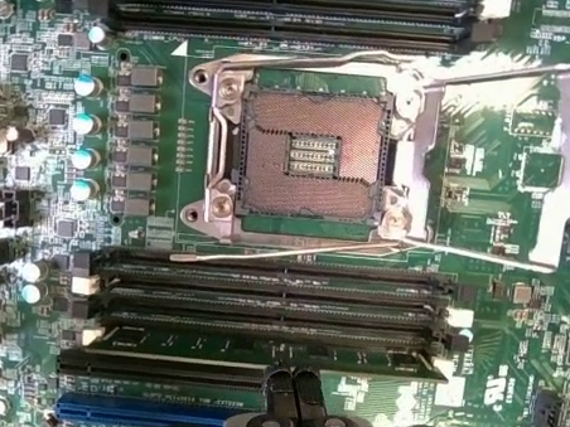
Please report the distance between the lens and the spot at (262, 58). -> 19.9 centimetres
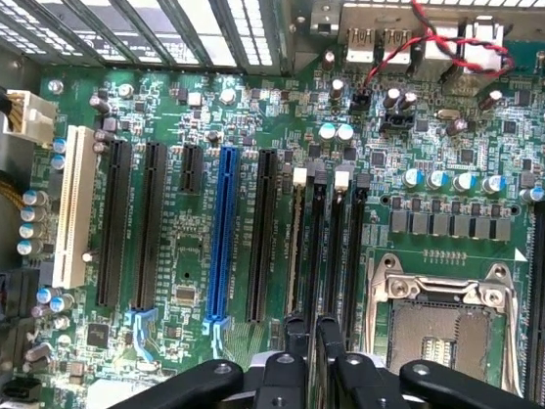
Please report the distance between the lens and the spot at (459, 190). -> 19.8 centimetres
